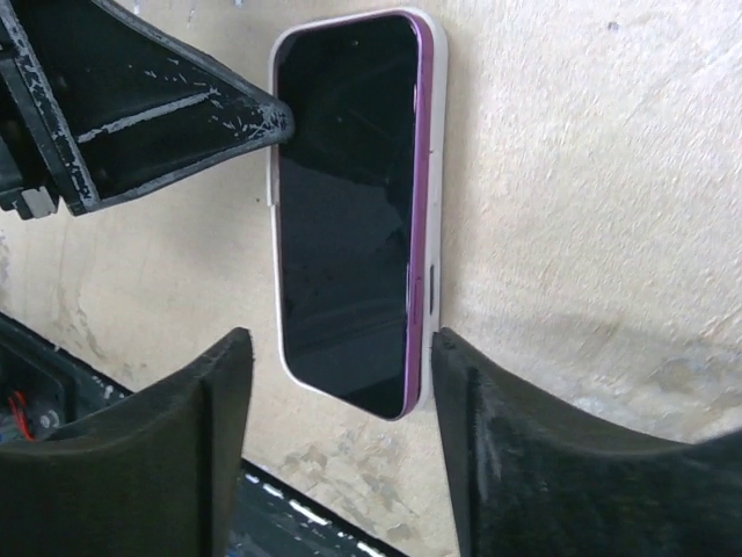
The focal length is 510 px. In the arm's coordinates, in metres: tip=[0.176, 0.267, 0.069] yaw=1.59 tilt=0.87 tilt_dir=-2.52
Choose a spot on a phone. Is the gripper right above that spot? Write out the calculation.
Phone: pixel (357, 64)
Where the gripper would land: (410, 307)
Gap right in the picture ≈ -0.021 m
Gap up in the picture ≈ 0.085 m
Picture right, in the arm's axes = (cos(yaw), sin(yaw)) = (cos(1.59), sin(1.59)) = (-0.019, 1.000)
Picture up, in the arm's axes = (-sin(yaw), cos(yaw)) = (-1.000, -0.019)
Move = gap right * picture right + gap up * picture up = -0.021 * (-0.019, 1.000) + 0.085 * (-1.000, -0.019) = (-0.085, -0.023) m
Target = tip + move = (0.176, 0.267) + (-0.085, -0.023) = (0.091, 0.244) m
Length of the move = sqrt((-0.085)^2 + (-0.023)^2) = 0.088 m
Lined up (within 0.02 m)? 0.088 >= 0.02, so no
